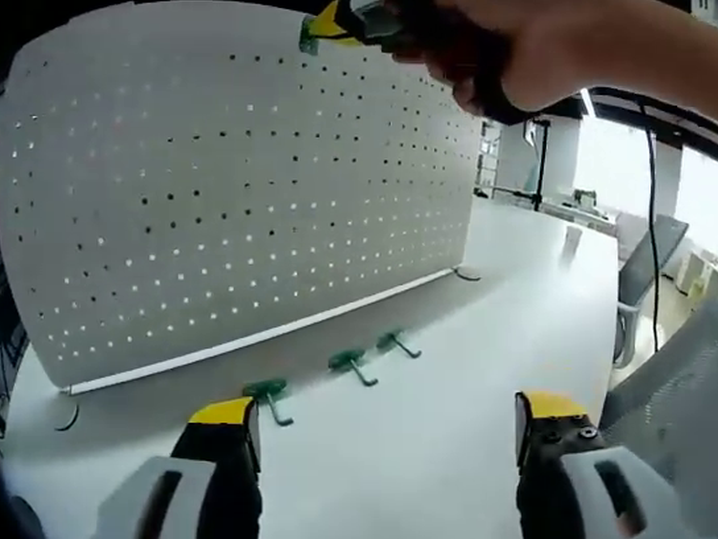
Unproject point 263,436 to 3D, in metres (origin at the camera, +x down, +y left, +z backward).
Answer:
(0.141, 0.085, -0.197)

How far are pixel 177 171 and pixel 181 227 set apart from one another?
2.07 inches

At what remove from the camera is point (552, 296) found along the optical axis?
1.513 feet

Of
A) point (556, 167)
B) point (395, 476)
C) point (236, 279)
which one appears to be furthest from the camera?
point (556, 167)

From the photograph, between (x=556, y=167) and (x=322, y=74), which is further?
(x=556, y=167)

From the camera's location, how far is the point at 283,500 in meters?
0.145

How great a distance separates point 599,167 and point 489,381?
5.533 metres

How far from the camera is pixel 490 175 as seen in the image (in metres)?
4.119

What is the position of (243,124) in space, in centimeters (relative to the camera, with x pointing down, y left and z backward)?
(-13.5, 11.2, -22.2)

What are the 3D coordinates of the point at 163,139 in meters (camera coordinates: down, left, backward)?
(-0.111, 0.174, -0.179)

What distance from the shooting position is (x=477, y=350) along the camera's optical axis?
31.8 cm

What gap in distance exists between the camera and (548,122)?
154.7 centimetres

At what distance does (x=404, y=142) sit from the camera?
1.149 feet

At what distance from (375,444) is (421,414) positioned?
56 millimetres

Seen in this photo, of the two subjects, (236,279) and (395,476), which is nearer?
(395,476)

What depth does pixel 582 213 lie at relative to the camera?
8.340ft

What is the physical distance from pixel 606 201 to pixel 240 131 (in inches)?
219.18

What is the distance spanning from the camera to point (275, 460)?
0.582 feet

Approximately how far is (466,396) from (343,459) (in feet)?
0.457

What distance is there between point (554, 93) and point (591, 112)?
566.2 cm

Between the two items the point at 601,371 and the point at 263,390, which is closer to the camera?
the point at 263,390

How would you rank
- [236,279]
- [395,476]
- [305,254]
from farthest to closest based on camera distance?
1. [305,254]
2. [236,279]
3. [395,476]

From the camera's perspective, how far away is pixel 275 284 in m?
0.309
